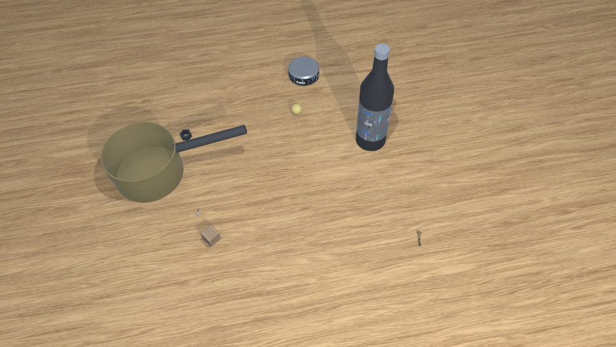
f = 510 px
From where the picture was taken, the pot at 149,156 is about 1.3 m away.
The distance from the camera to point 392,78 is 1.4 m.
The camera sees the can at 304,71 at a depth of 1.4 m.
The bottle at 375,103 lies at roughly 1.1 m from the camera.
